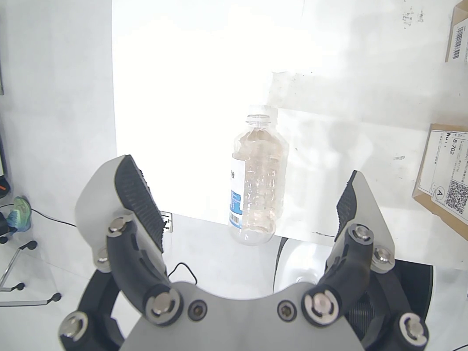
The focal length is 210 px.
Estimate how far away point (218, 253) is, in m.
1.043
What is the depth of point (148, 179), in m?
0.356
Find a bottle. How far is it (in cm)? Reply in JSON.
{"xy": [258, 150], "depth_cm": 22.6}
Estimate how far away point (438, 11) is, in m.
0.218
